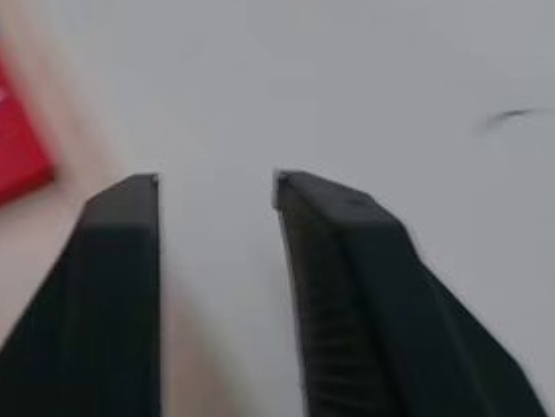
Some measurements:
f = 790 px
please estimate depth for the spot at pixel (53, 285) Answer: 2.9 inches.
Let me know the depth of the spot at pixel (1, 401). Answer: 2.6 inches.
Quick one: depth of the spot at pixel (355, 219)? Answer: 3.3 inches.
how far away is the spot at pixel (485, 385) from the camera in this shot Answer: 2.8 inches.
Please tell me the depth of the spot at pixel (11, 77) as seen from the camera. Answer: 6.2 inches.
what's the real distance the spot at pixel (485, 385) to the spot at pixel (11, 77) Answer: 4.7 inches.
